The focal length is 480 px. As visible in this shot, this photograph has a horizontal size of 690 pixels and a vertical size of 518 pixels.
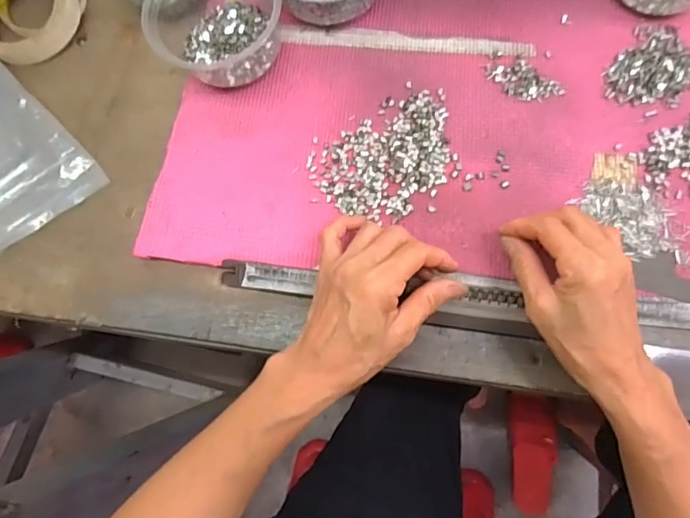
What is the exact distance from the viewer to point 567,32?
0.417 meters

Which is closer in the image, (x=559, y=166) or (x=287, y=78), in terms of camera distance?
(x=559, y=166)

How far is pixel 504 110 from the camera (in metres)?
0.405

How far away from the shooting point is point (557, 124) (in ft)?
1.302

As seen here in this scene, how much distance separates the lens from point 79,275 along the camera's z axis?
1.352 ft

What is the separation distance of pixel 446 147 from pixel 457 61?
0.293 feet

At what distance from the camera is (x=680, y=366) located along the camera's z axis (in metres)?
0.344

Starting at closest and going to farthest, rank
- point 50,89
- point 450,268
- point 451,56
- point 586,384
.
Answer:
point 586,384, point 450,268, point 451,56, point 50,89

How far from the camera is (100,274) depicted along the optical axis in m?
0.412

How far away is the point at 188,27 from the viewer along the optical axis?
1.446ft

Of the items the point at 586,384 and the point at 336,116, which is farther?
the point at 336,116

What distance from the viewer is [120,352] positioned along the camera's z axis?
1063 millimetres

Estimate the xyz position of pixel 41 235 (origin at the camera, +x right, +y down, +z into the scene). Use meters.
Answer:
(-0.252, -0.021, 0.418)

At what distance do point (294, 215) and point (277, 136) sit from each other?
77 mm

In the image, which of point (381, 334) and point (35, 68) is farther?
point (35, 68)

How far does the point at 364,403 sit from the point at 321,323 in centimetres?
28.0

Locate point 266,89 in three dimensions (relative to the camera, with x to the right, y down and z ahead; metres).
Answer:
(-0.071, -0.156, 0.433)

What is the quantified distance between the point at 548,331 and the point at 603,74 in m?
0.250

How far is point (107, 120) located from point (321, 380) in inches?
12.59

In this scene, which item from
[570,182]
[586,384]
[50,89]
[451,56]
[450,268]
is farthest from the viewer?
[50,89]

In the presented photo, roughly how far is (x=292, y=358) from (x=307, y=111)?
217mm

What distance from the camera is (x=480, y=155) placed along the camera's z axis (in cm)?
39.5

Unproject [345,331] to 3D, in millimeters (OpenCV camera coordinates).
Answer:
(1, 46, 315)
